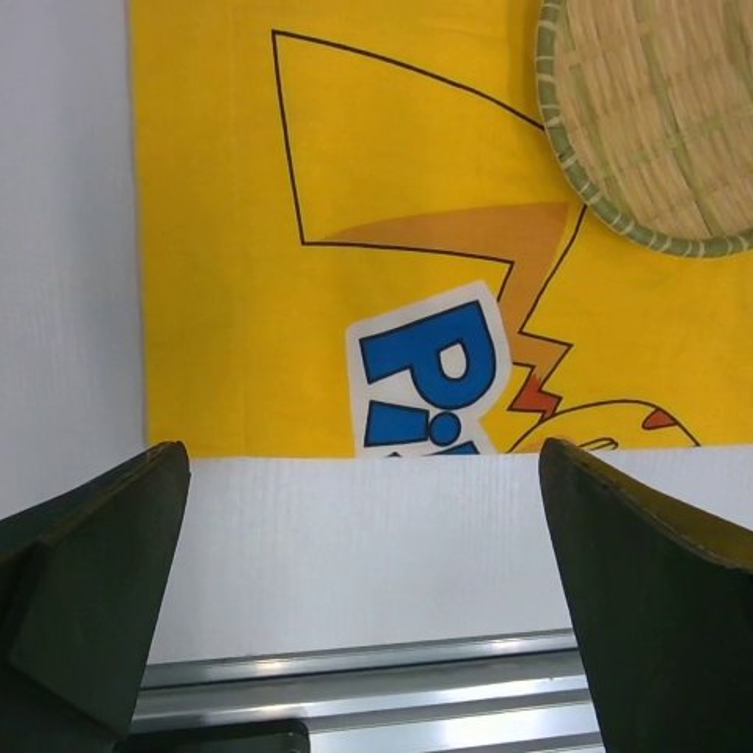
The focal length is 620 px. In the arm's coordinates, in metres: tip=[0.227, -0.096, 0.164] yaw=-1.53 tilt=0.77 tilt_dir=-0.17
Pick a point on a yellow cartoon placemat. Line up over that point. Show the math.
Yellow cartoon placemat: pixel (383, 278)
Going straight down, the gripper lands at: (304, 380)
Offset right in the image ~ 0.039 m
Offset up in the image ~ 0.048 m
Image right, in the arm's axes = (cos(yaw), sin(yaw)) = (cos(-1.53), sin(-1.53)) = (0.041, -0.999)
Image up, in the arm's axes = (-sin(yaw), cos(yaw)) = (0.999, 0.041)
Move = offset right * image right + offset up * image up = 0.039 * (0.041, -0.999) + 0.048 * (0.999, 0.041) = (0.050, -0.037) m
New position = tip + move = (0.227, -0.096) + (0.050, -0.037) = (0.277, -0.133) m
Length of the move = sqrt(0.050**2 + (-0.037)**2) = 0.062 m
Lined up before moving (within 0.02 m)? 0.062 >= 0.02, so no
